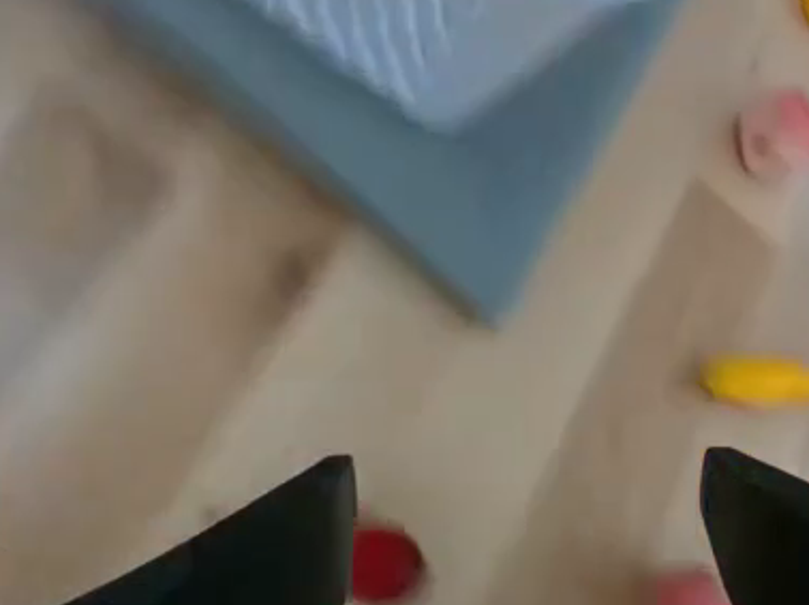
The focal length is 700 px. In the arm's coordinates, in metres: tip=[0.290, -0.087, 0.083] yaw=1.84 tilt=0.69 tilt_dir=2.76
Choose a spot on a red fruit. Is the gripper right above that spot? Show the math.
Red fruit: pixel (386, 561)
Where the gripper would land: (352, 486)
Gap right in the image ~ 0.005 m
Gap up in the image ~ -0.019 m
Image right, in the arm's axes = (cos(yaw), sin(yaw)) = (cos(1.84), sin(1.84)) = (-0.266, 0.964)
Image up, in the arm's axes = (-sin(yaw), cos(yaw)) = (-0.964, -0.266)
Move = gap right * image right + gap up * image up = 0.005 * (-0.266, 0.964) + (-0.019) * (-0.964, -0.266) = (0.017, 0.010) m
Goal = tip + move = (0.290, -0.087) + (0.017, 0.010) = (0.307, -0.077) m
Length of the move = sqrt(0.017**2 + 0.010**2) = 0.01972 m
Lined up (within 0.02 m)? 0.01972 < 0.02, so yes
